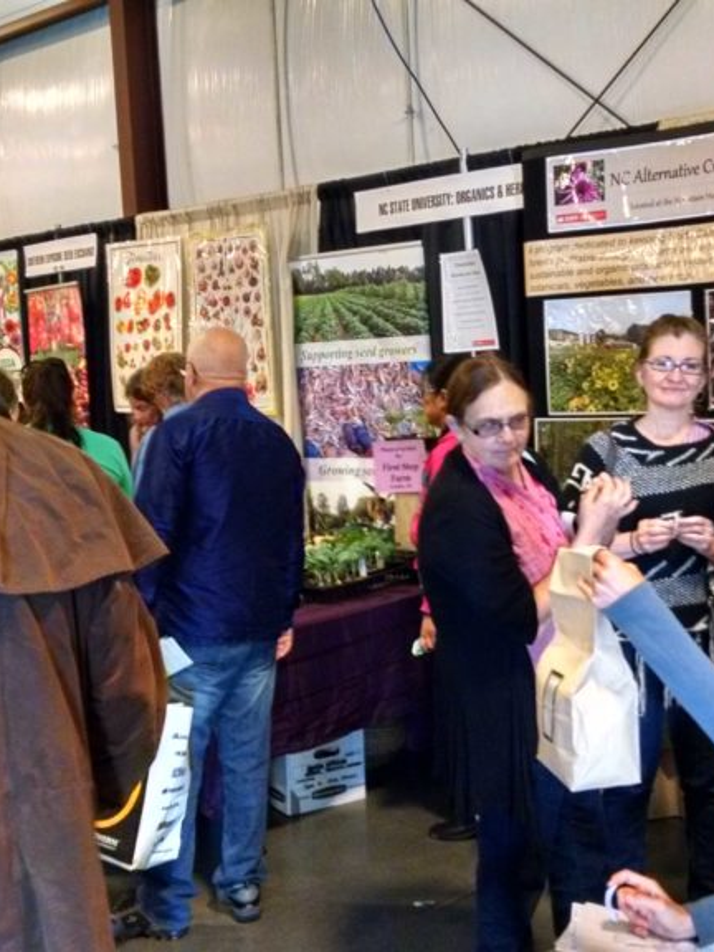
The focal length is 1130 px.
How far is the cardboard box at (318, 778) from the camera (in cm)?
383.2
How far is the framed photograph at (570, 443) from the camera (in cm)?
401.6
